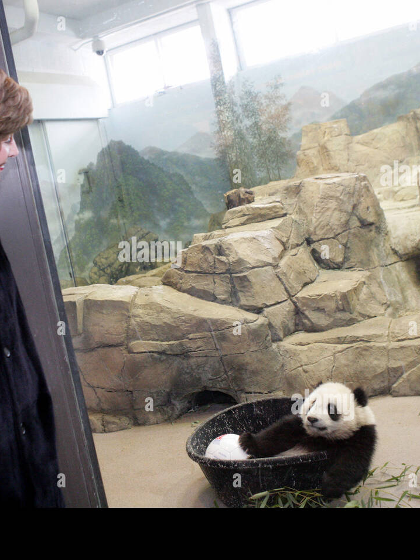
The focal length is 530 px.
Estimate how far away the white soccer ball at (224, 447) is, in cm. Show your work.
Edges: (205, 456), (249, 456)
True size ≈ 16.2 cm
Size in pixels = 249 − 205 = 44 px
Distance = focal length × true size / size in pixels = 530 × 16.2 / 44 = 195.1 cm
